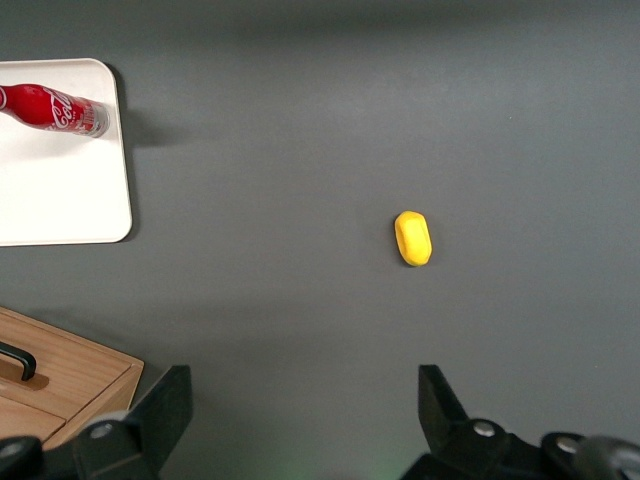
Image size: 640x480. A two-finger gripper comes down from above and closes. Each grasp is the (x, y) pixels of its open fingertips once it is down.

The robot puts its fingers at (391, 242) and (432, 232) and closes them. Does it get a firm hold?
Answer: Yes

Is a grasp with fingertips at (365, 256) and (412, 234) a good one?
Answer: No

